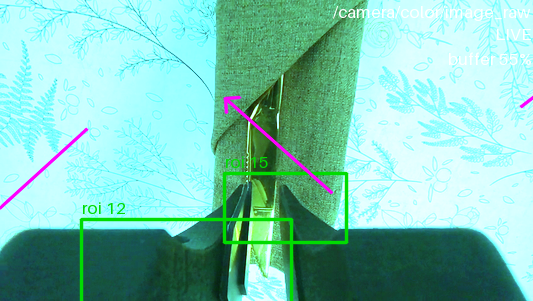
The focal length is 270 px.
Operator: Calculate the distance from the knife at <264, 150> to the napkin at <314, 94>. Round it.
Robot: 0.05 m.
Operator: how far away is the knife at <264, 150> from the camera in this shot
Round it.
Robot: 0.17 m.
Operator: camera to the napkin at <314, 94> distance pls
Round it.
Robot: 0.16 m.
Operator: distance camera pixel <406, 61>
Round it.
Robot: 0.17 m.
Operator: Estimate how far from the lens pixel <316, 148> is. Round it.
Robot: 0.16 m.
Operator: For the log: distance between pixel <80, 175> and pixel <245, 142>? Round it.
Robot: 0.12 m.
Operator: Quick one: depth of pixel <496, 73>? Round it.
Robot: 0.17 m.
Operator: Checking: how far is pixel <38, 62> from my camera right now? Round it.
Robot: 0.17 m.
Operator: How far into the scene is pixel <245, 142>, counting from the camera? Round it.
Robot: 0.17 m.
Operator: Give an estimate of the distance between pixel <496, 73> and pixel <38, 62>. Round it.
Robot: 0.29 m.
